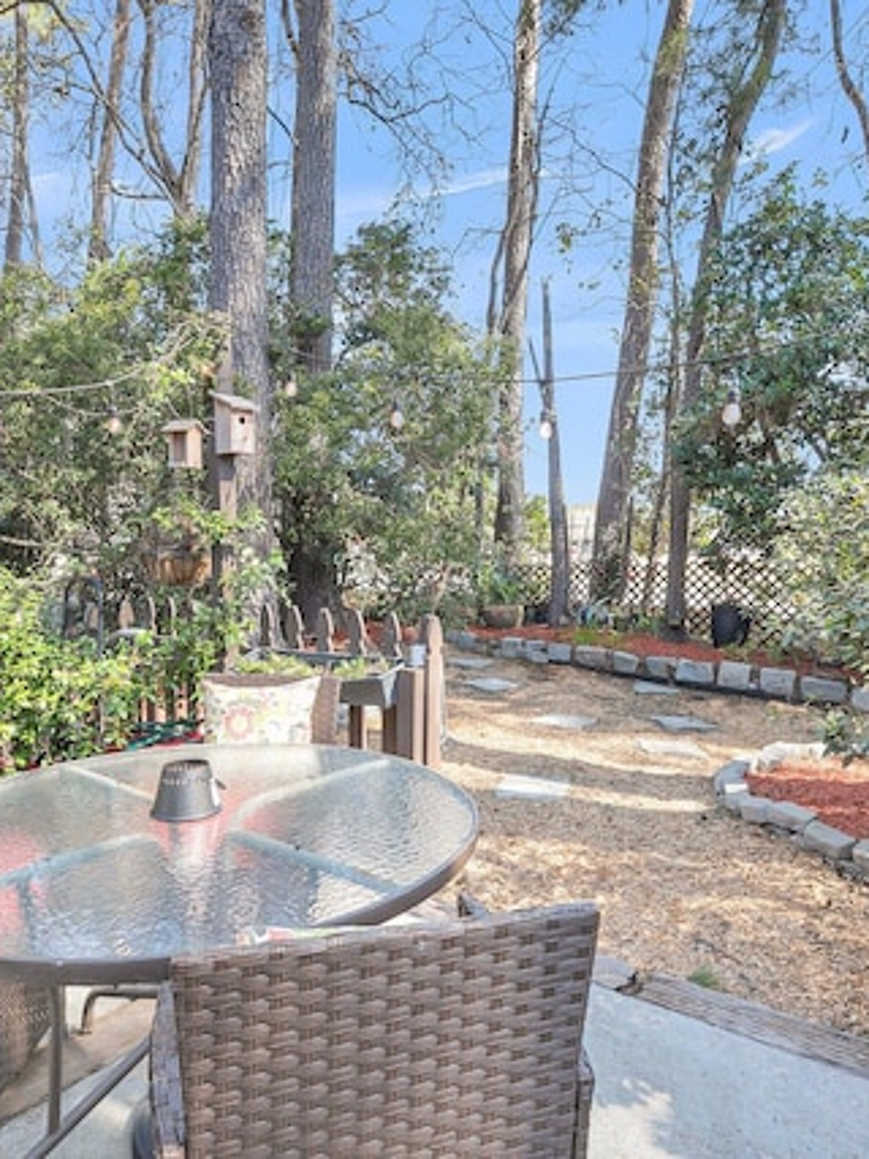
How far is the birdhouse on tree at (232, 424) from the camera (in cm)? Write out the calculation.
Opposite edges: (234, 394), (234, 456)
Actual span ≈ 28.7 cm
Apparent span = 456 - 394 = 62 px
Focal length ≈ 850 px
Depth = focal length · actual span / apparent span = 850 · 28.7 / 62 = 393.5 cm
